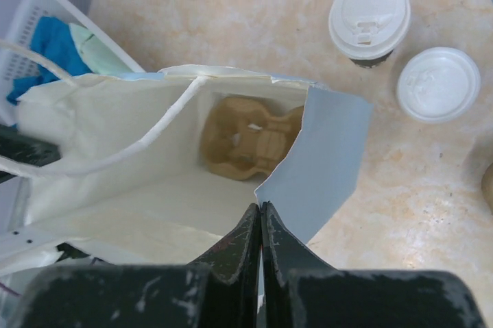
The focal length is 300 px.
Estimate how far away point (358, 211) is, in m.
0.46
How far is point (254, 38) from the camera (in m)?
0.50
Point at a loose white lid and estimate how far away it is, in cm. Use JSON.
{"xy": [437, 83], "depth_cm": 37.5}
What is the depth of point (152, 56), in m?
0.57
